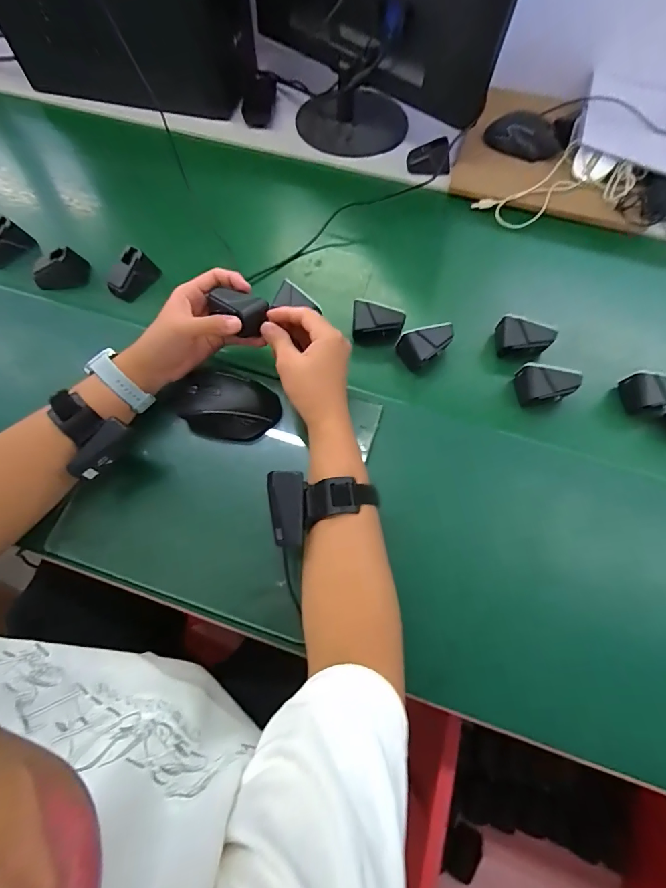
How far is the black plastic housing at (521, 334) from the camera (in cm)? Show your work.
Edges: (493, 336), (557, 336)
Physical span ~ 8.0 cm
Span in the image = 557 - 493 = 64 px
Focal length ~ 420 px
Depth = focal length * physical span / span in the image = 420 * 8.0 / 64 = 52.5 cm
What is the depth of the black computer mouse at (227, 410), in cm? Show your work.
Edges: (174, 395), (281, 418)
Physical span ~ 12.8 cm
Span in the image = sqrt((281 - 174)**2 + (418 - 395)**2) = 109 px
Depth = focal length * physical span / span in the image = 420 * 12.8 / 109 = 49.3 cm
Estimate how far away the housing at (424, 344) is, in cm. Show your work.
Edges: (400, 360), (451, 323)
Physical span ~ 7.8 cm
Span in the image = sqrt((451 - 400)**2 + (360 - 323)**2) = 63 px
Depth = focal length * physical span / span in the image = 420 * 7.8 / 63 = 52.0 cm
